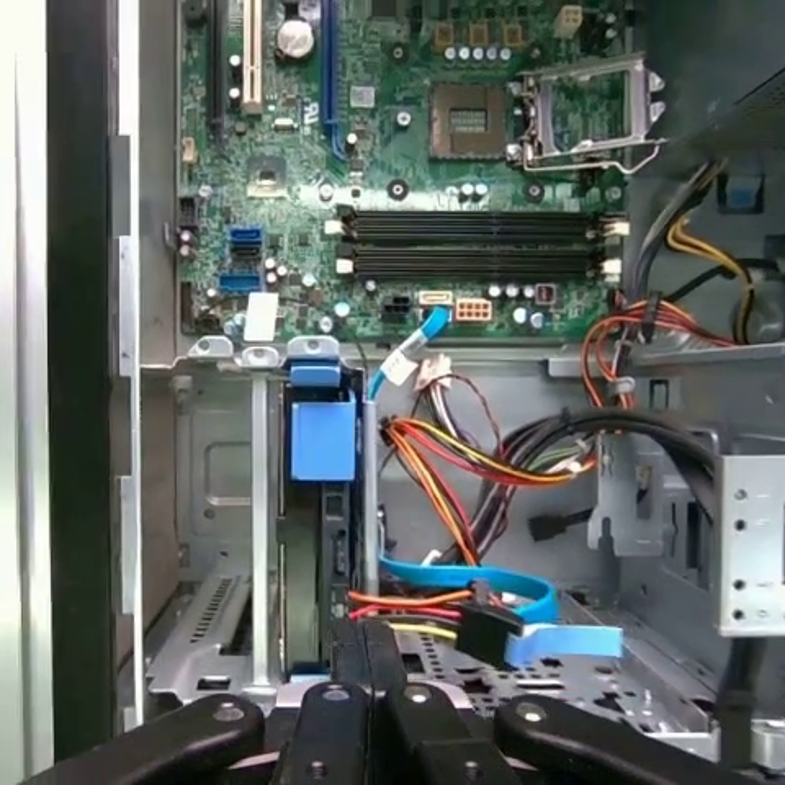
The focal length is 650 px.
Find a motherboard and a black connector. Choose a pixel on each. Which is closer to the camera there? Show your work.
Motherboard: at (358, 183), depth ~ 35.2 cm
Black connector: at (486, 625), depth ~ 16.5 cm
Comparison: 16.5 < 35.2
Closer to the camera: black connector
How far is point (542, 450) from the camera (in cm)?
32.6
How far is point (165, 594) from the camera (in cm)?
32.1
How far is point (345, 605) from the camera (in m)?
0.213
